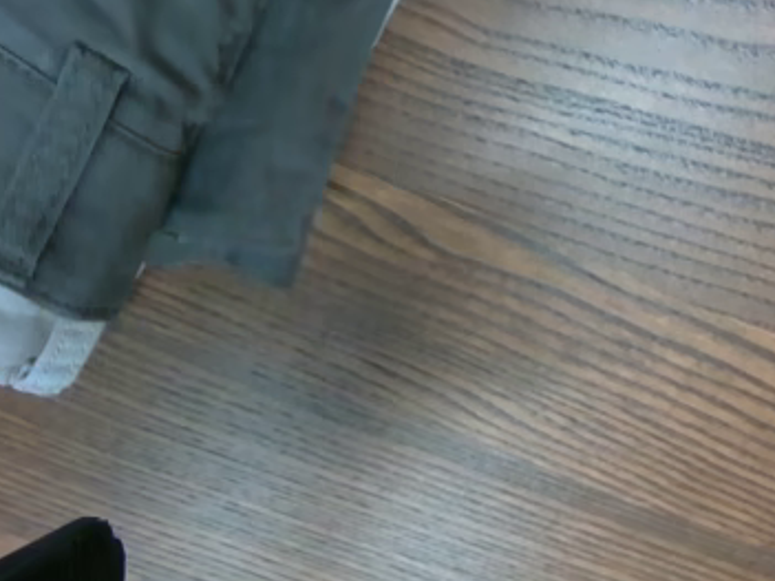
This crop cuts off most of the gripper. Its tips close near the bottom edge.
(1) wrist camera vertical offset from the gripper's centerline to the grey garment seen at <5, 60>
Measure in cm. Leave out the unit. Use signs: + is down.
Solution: -5.6
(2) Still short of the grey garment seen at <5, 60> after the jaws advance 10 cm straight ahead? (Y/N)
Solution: N
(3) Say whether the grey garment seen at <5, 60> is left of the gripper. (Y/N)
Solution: Y
